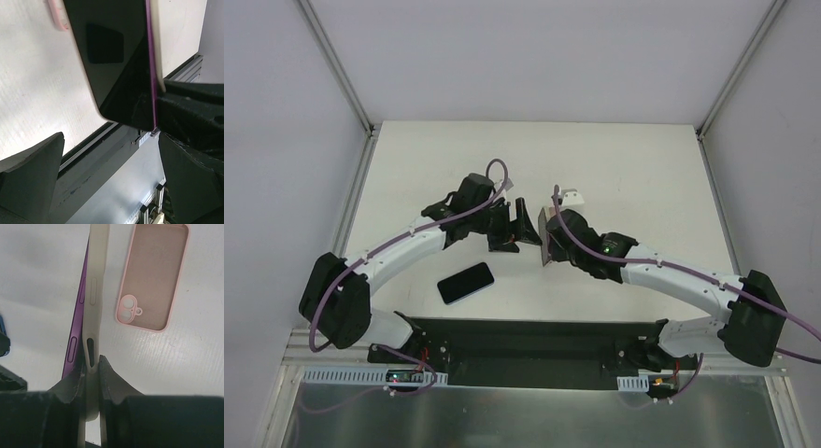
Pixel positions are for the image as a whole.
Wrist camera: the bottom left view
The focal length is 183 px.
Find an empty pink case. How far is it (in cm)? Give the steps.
Position in the image: (152, 275)
Endpoints: (125, 267), (178, 280)
Size in the image = sqrt((178 - 125)^2 + (280 - 267)^2) = 55 px
Physical size ≈ 7.4 cm
Distance from the camera = focal length * physical size / size in the image = 183 * 7.4 / 55 = 24.6 cm
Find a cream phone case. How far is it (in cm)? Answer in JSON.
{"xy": [96, 284], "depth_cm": 10.9}
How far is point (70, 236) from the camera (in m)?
0.269
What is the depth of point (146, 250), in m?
0.253
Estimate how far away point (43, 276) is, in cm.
27.9
